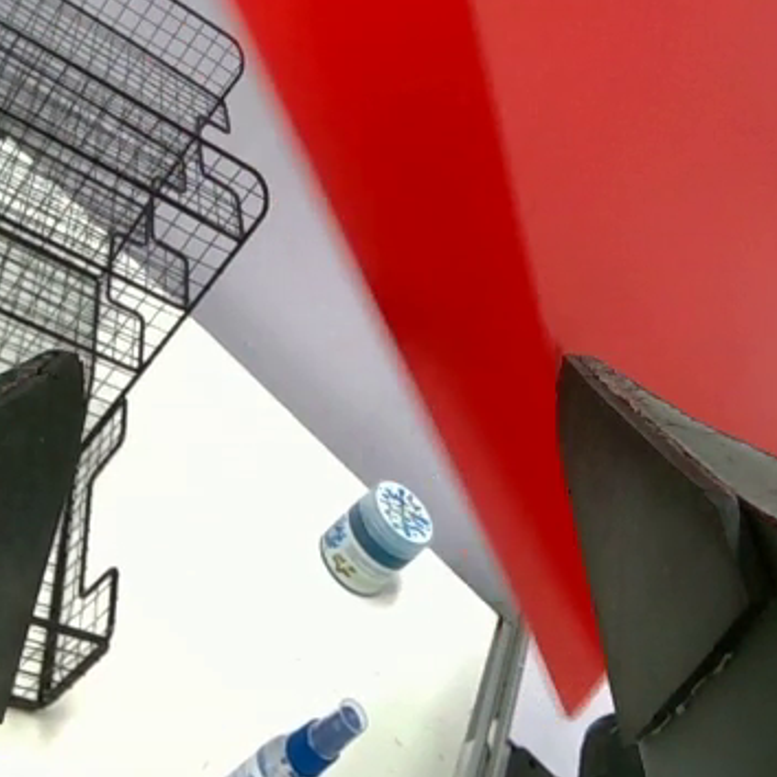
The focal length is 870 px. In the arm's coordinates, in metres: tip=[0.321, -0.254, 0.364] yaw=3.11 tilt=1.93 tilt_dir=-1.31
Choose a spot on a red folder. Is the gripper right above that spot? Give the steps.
Red folder: at (609, 14)
Going straight down, the gripper lands at: (314, 372)
Error right in the image ~ 0.000 m
Error up in the image ~ 0.006 m
Image right, in the arm's axes = (cos(yaw), sin(yaw)) = (cos(3.11), sin(3.11)) = (-1.000, 0.032)
Image up, in the arm's axes = (-sin(yaw), cos(yaw)) = (-0.032, -1.000)
Move = error right * image right + error up * image up = 0.000 * (-1.000, 0.032) + 0.006 * (-0.032, -1.000) = (0.000, -0.006) m
Target = tip + move = (0.321, -0.254) + (0.000, -0.006) = (0.321, -0.260) m
Length of the move = sqrt(0.000**2 + (-0.006)**2) = 0.006 m
Lined up (within 0.02 m)? 0.006 < 0.02, so yes
